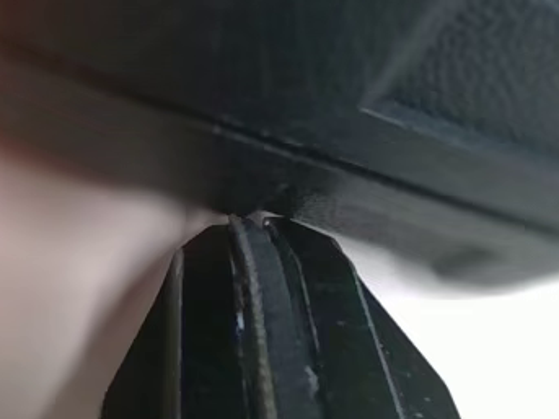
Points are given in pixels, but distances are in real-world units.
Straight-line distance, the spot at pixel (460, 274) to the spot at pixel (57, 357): 6.2 centimetres.
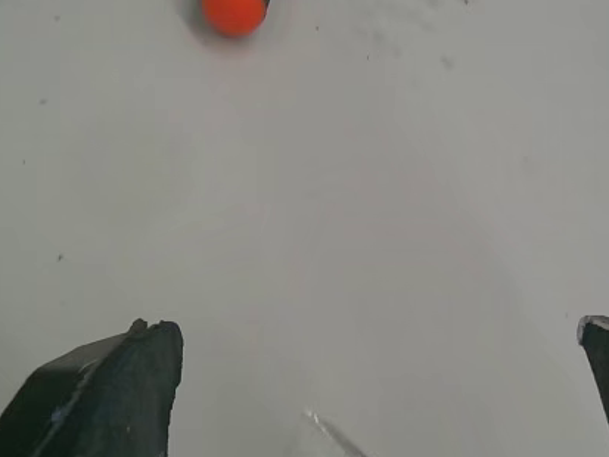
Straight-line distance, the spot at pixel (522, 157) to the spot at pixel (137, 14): 16.2 centimetres.
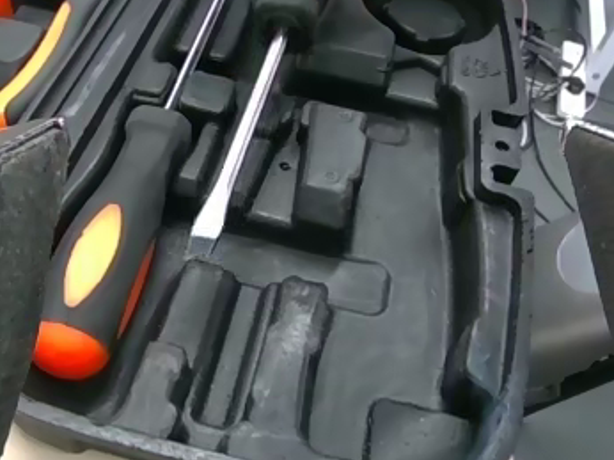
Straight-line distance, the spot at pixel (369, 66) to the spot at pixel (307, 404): 13.4 centimetres.
